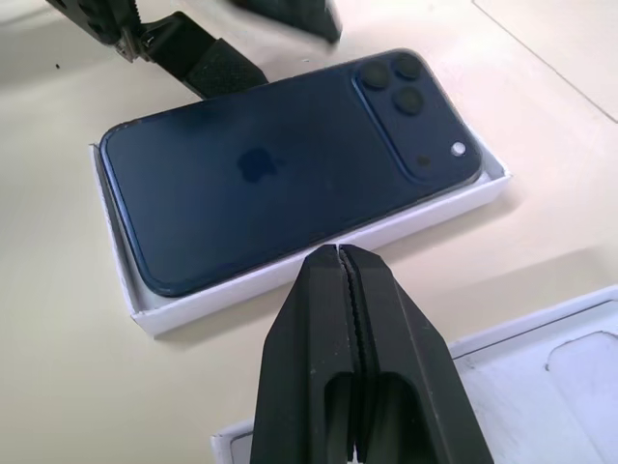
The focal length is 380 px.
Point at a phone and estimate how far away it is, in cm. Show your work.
Position in the image: (261, 178)
Opposite edges: (121, 220), (452, 107)
Span in pixels = sqrt((452 - 121)^2 + (220 - 107)^2) = 350 px
Actual span ≈ 15.9 cm
Depth = focal length * actual span / span in pixels = 380 * 15.9 / 350 = 17.3 cm
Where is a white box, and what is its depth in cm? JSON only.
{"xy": [157, 313], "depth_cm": 13.8}
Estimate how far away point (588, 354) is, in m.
0.141
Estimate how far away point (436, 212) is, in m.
0.173
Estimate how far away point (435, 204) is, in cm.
17.0
